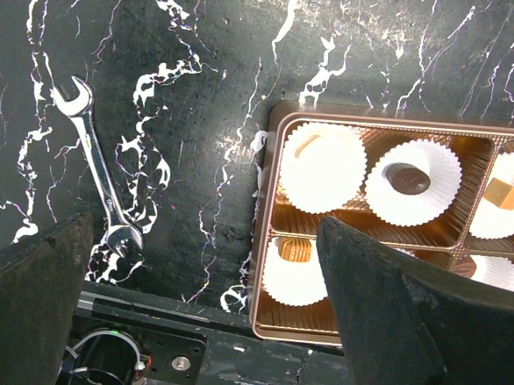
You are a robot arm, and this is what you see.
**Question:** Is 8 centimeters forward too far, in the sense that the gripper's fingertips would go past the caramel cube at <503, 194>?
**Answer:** No.

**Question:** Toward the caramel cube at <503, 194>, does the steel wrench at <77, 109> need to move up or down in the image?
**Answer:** Down.

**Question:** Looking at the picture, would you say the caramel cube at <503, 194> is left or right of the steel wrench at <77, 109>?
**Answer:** Right.

